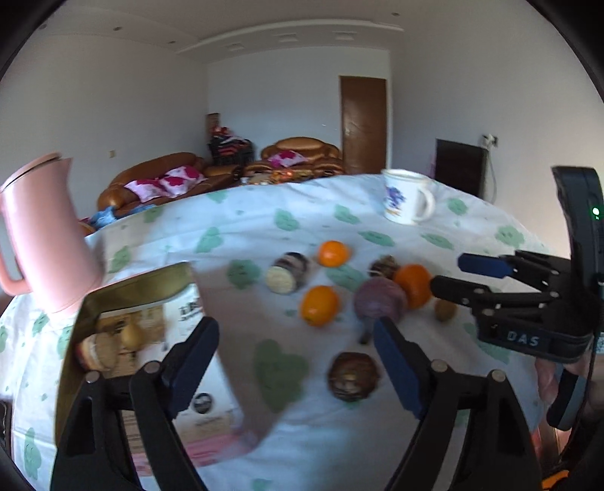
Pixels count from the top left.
Is the spot at pixel (130, 212) less than 2 m away from where the picture was taken? Reply YES or NO.
Answer: YES
What's the front-to-back distance from the spot at pixel (205, 181) to the spot at pixel (388, 151), relative to the camera?
Answer: about 0.99 m
Estimate the camera's range to the spot at pixel (164, 158).
Answer: about 2.64 m
Measure how far the spot at pixel (190, 158) and the spot at pixel (179, 81) are from each other.
Answer: about 1.56 m
